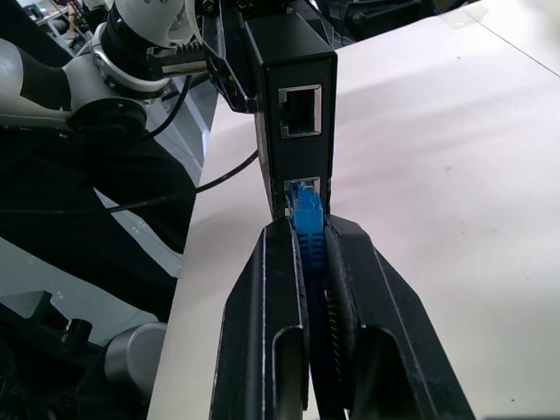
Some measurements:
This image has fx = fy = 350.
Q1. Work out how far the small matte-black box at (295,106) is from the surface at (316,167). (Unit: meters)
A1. About 0.020 m.

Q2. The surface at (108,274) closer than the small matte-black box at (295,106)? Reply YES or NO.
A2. NO

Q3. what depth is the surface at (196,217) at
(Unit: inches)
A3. Close to 13.8 in.

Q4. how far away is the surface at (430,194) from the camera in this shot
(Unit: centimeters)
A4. Maybe 27.1 cm.

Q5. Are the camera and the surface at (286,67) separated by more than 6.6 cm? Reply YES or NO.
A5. YES

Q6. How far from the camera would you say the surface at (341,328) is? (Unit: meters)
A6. 0.065 m from the camera.

